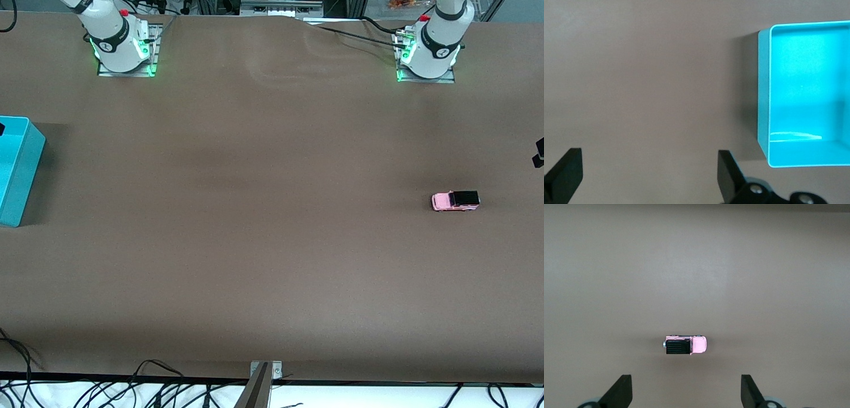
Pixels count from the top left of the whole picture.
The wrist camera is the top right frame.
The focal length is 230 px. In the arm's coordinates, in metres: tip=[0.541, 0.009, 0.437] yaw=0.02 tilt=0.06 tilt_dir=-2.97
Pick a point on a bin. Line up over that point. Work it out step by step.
Bin: pixel (764, 93)
Where the gripper would land: (672, 71)
Error right in the picture ≈ 0.214 m
Error up in the picture ≈ -0.043 m
Picture right, in the arm's axes = (cos(yaw), sin(yaw)) = (cos(0.02), sin(0.02)) = (1.000, 0.020)
Picture up, in the arm's axes = (-sin(yaw), cos(yaw)) = (-0.020, 1.000)
Move = error right · picture right + error up · picture up = 0.214 · (1.000, 0.020) + (-0.043) · (-0.020, 1.000) = (0.215, -0.039) m
Goal = tip + move = (0.541, 0.009) + (0.215, -0.039) = (0.756, -0.030) m
Length of the move = √(0.215² + (-0.039)²) = 0.219 m
Lined up to begin with (within 0.02 m)? 0.219 ≥ 0.02, so no
